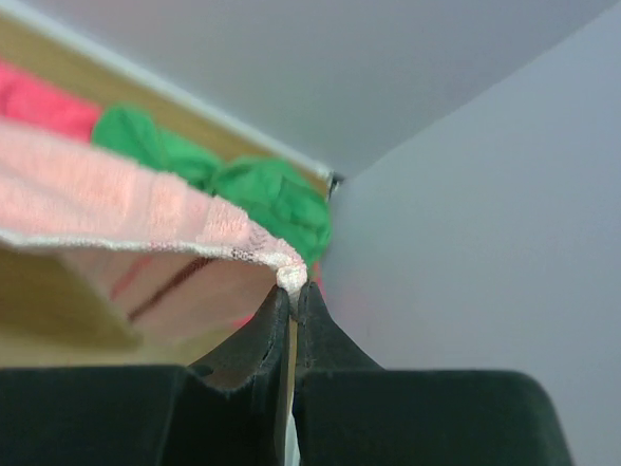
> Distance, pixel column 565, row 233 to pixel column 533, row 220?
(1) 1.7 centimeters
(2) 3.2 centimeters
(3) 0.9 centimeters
(2)
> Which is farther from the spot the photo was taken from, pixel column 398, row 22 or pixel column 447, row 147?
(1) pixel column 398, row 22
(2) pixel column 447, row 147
(2)
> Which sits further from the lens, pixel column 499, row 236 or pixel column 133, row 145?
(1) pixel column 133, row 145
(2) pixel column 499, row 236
(1)
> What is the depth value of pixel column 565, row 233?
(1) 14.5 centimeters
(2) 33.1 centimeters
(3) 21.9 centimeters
(2)
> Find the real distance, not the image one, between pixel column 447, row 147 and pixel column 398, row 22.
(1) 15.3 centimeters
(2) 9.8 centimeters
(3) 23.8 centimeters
(1)
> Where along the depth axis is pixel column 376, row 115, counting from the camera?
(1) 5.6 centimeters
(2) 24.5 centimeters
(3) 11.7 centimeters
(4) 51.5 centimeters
(4)
